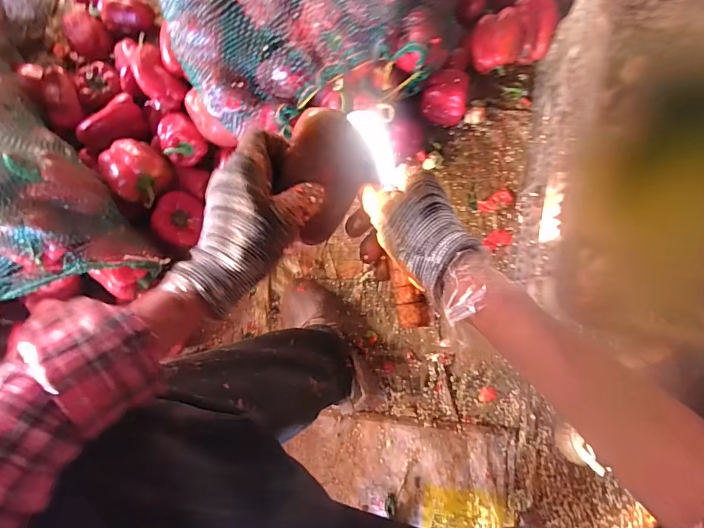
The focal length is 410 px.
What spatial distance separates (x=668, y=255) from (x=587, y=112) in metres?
0.32

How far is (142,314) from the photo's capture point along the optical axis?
0.27 metres

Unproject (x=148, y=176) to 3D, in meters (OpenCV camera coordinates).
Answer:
(-0.356, -0.154, 0.762)

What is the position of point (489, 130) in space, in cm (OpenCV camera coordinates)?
(27.0, -25.9, 78.3)

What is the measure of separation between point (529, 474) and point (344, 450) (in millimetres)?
334

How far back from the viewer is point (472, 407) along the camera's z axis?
2.428 ft

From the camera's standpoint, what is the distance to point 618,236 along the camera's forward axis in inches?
30.88

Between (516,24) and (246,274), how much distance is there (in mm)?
709

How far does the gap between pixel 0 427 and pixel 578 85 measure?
689 mm

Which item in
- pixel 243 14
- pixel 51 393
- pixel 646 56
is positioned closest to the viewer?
pixel 51 393

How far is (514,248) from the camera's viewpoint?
0.75 meters

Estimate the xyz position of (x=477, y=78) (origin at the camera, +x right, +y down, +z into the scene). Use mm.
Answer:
(247, -360, 786)

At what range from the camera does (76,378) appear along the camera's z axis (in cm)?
24.6

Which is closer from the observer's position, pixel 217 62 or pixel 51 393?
pixel 51 393

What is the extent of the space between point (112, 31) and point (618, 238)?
3.669ft

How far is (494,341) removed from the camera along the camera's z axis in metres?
0.28

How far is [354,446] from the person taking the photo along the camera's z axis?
760mm

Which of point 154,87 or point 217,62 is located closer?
point 217,62

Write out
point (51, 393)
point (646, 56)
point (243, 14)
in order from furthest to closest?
point (646, 56) → point (243, 14) → point (51, 393)

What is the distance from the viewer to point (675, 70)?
668 mm

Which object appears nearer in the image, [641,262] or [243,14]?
[243,14]

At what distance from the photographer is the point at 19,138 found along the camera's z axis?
71.0 centimetres

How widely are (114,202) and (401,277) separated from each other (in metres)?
0.63
